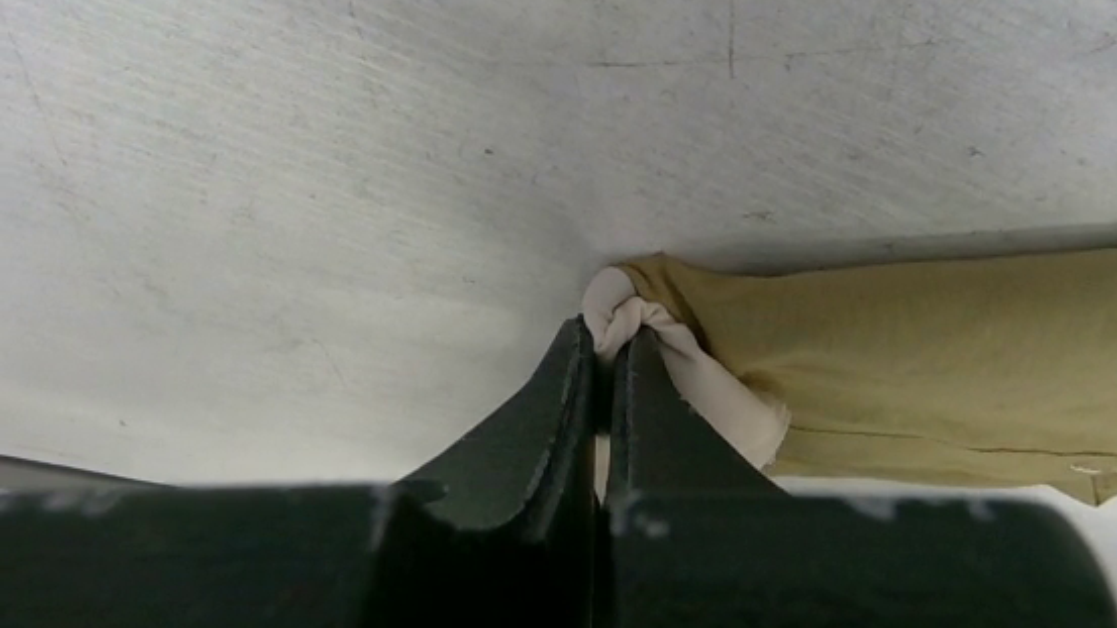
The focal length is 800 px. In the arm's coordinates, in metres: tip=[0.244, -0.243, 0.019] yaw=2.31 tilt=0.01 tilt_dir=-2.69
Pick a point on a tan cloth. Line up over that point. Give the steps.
Tan cloth: pixel (1093, 372)
Where the gripper would land: (616, 298)
Gap right in the picture ~ 0.092 m
Gap up in the picture ~ -0.008 m
Picture right, in the arm's axes = (cos(yaw), sin(yaw)) = (cos(2.31), sin(2.31)) = (-0.674, 0.739)
Picture up, in the arm's axes = (-sin(yaw), cos(yaw)) = (-0.739, -0.674)
Move = gap right * picture right + gap up * picture up = 0.092 * (-0.674, 0.739) + (-0.008) * (-0.739, -0.674) = (-0.056, 0.073) m
Goal = tip + move = (0.244, -0.243) + (-0.056, 0.073) = (0.188, -0.170) m
Distance to move = sqrt((-0.056)**2 + 0.073**2) = 0.092 m
Lined up before the move (within 0.02 m)? 0.092 >= 0.02, so no
